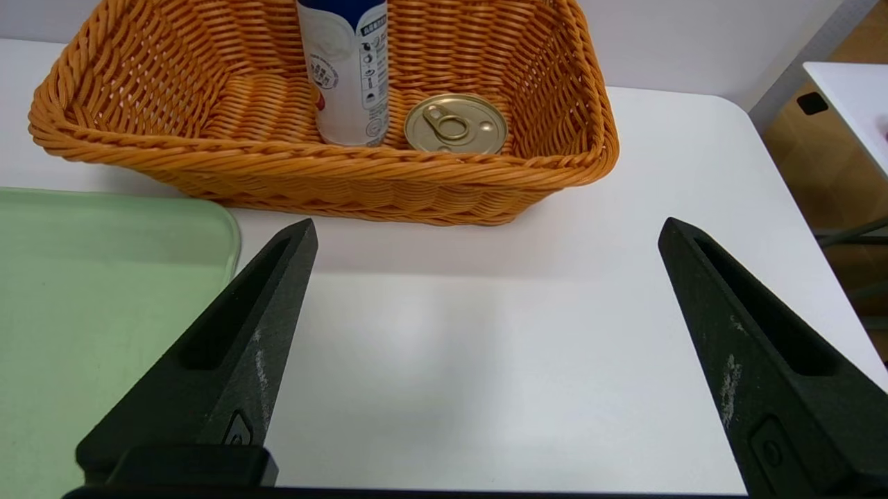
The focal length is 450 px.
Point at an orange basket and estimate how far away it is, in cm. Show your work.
Pixel: (347, 173)
Edges: (29, 112), (612, 112)
Size in pixels = 612 − 29 = 583 px
Physical size ≈ 29.8 cm
Distance from the camera = focal length × physical size / size in pixels = 450 × 29.8 / 583 = 23.0 cm
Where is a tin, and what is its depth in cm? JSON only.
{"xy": [455, 124], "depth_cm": 30.1}
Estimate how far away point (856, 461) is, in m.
0.062
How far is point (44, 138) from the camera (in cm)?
21.1
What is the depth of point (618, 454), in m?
0.242
